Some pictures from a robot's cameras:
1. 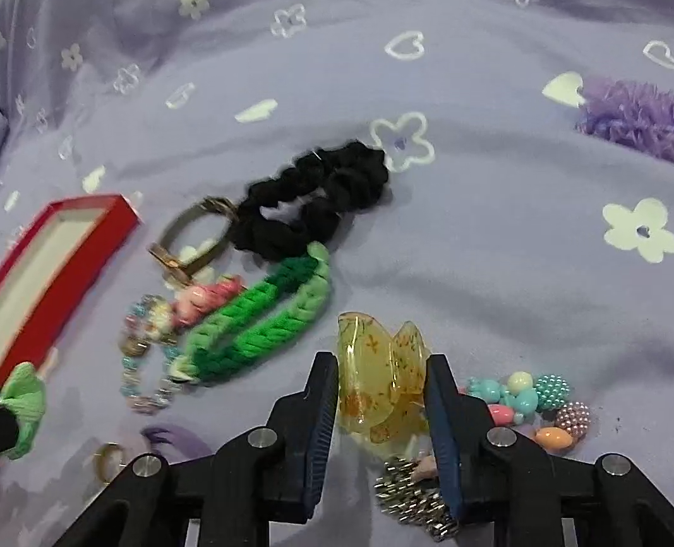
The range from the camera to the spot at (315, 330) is 17 cm.
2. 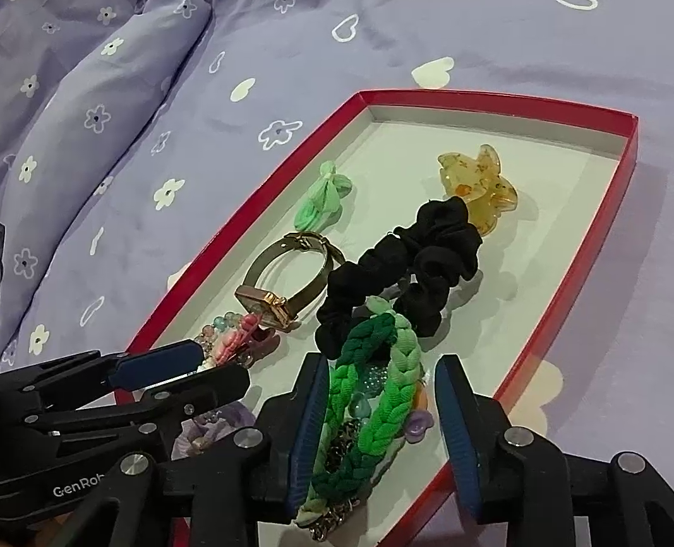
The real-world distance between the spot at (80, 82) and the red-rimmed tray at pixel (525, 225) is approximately 68 cm.
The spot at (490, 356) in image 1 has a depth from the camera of 14 cm.
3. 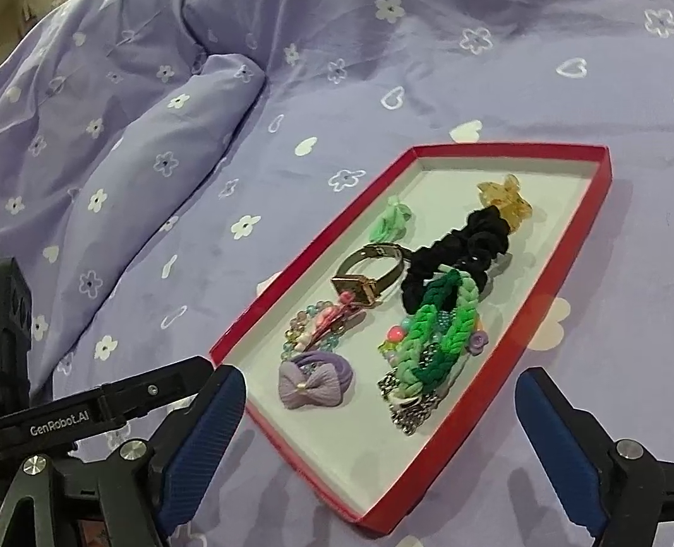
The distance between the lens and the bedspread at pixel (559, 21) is 34 cm.
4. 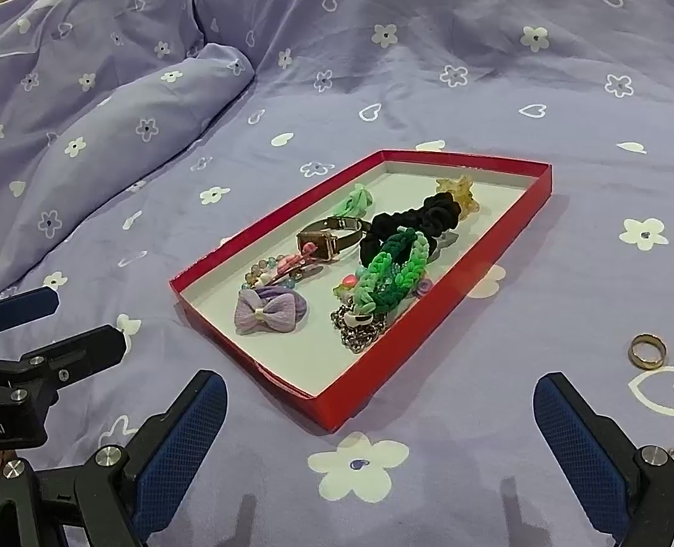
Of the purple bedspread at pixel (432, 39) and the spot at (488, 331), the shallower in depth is the spot at (488, 331).
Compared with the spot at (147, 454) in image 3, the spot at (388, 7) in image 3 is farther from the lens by 39 cm.
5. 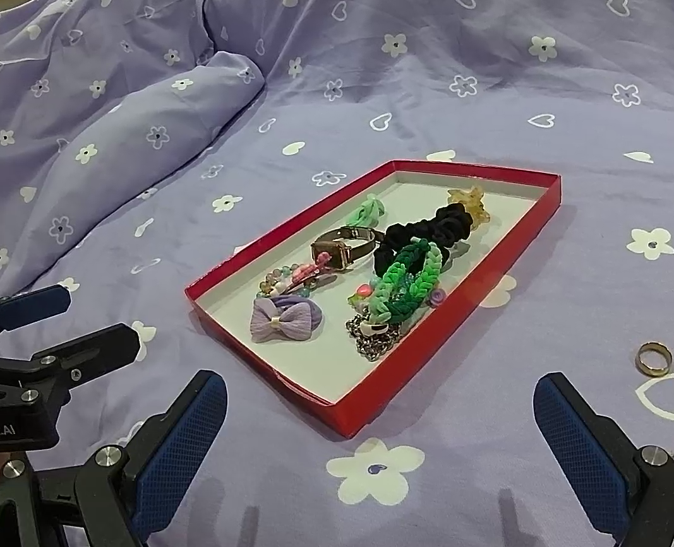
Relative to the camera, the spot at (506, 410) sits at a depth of 17 cm.
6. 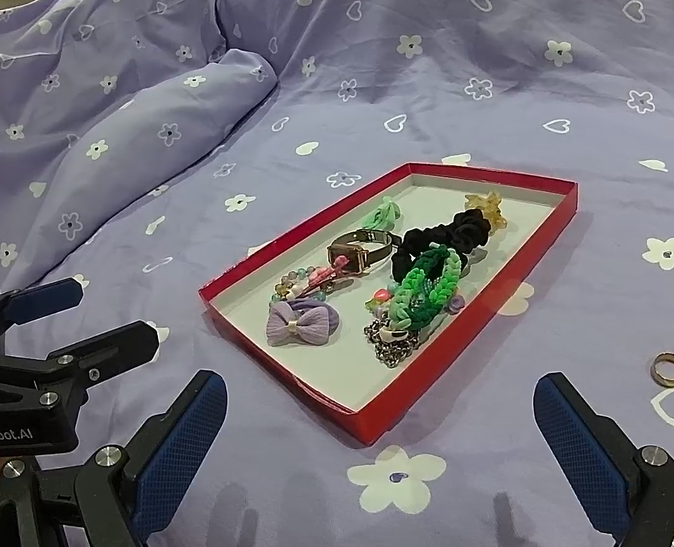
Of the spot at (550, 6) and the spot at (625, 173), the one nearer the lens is the spot at (625, 173).
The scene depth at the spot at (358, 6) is 57 cm.
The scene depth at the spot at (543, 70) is 45 cm.
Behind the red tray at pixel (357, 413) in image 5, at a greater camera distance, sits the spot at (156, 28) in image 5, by 58 cm.
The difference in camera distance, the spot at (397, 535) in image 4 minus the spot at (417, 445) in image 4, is -4 cm.
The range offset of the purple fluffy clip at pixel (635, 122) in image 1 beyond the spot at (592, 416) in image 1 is 5 cm.
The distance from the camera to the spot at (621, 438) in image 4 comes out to 7 cm.
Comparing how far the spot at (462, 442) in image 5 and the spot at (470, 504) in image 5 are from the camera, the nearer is the spot at (470, 504) in image 5.
